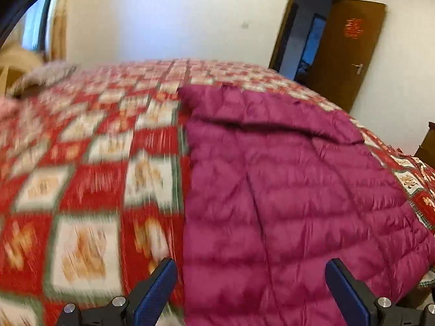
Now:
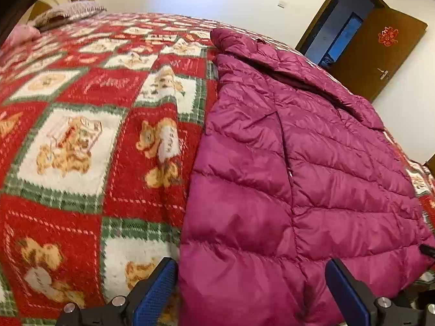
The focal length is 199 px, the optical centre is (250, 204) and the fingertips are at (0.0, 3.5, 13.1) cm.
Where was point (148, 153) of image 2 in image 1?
[146, 253]
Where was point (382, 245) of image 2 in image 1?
[361, 276]
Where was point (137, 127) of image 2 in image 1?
[132, 230]
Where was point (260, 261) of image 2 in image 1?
[245, 321]
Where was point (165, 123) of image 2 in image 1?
[150, 223]
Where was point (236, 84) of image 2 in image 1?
[204, 162]
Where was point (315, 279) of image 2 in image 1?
[294, 323]
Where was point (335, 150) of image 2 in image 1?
[307, 197]
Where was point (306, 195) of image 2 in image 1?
[279, 256]
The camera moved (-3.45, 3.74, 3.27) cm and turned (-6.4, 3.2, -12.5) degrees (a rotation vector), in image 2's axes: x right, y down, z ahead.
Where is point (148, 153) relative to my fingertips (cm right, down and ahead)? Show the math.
Match in image 1: (146, 253)
Lens distortion: too large to triangulate
Depth by eye ≈ 12.0 cm
Right of the camera ≈ -6.9 cm
Down from the camera ≈ -3.5 cm
Offset = (right, down, depth) − fingertips = (-6.9, -3.5, 12.0) − (0.0, 3.5, 13.1) = (-6.9, -7.0, -1.1) cm
Would the fingertips close on that exact spot? no
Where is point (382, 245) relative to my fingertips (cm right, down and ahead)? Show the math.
Match in image 1: (361, 276)
Lens distortion: too large to triangulate
Depth by eye ≈ 15.8 cm
Right of the camera ≈ 12.7 cm
Down from the camera ≈ 3.9 cm
Offset = (right, down, depth) − fingertips = (12.7, 3.9, 15.8) − (0.0, 3.5, 13.1) = (12.7, 0.4, 2.7) cm
Would the fingertips close on that exact spot? no
